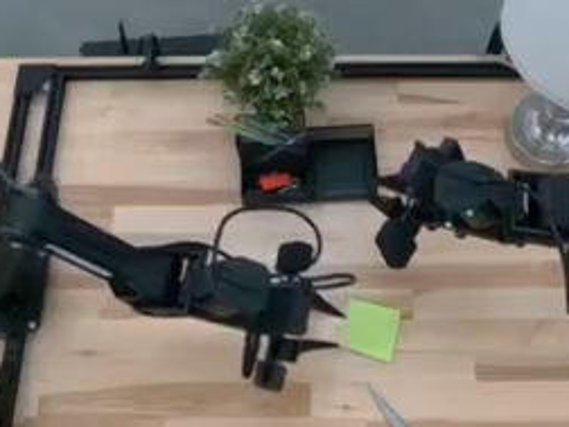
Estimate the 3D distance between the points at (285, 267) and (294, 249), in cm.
2.6
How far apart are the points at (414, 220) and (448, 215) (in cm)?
4.7
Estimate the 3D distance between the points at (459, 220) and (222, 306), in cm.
29.8
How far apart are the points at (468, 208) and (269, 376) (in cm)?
30.9
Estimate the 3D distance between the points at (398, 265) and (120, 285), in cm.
33.0
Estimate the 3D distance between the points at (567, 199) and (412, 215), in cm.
19.4
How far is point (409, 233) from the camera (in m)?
0.881
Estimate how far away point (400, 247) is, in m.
0.871
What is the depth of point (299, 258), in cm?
89.6
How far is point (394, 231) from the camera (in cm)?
86.7
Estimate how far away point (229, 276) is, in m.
0.780
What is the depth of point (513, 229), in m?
0.792
